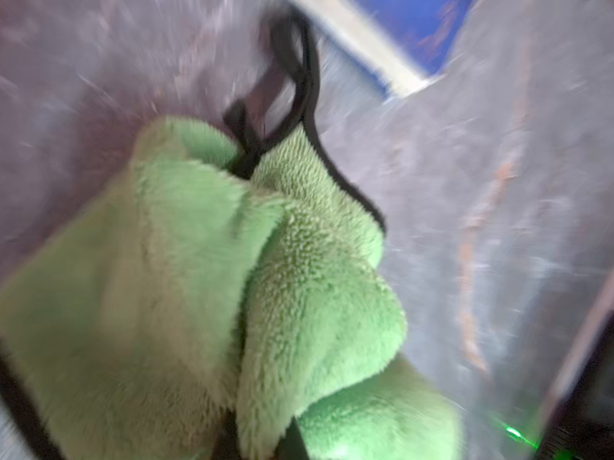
the spot at (252, 60) depth - 153 millimeters.
real distance the spot at (553, 17) to the spot at (252, 60) - 193 millimeters.
closer to camera (the spot at (73, 167) vs the spot at (435, 143)) - The spot at (73, 167).
the spot at (411, 320) depth - 195 millimeters.
the spot at (457, 364) depth from viewpoint - 209 millimeters.
camera-nearest of the spot at (553, 17) and the spot at (80, 69) - The spot at (80, 69).
